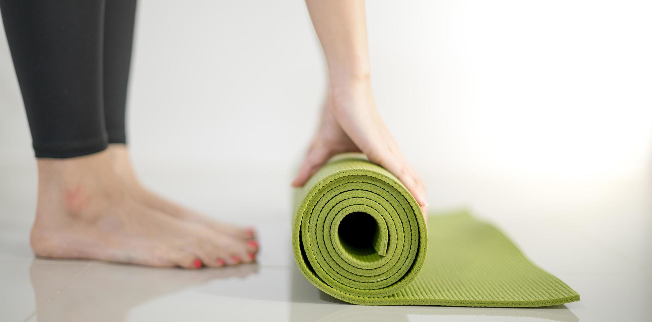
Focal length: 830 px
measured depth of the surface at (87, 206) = 83.9 cm
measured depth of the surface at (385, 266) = 72.9 cm
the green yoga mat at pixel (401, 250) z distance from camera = 73.0 cm
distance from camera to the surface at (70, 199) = 82.5 cm
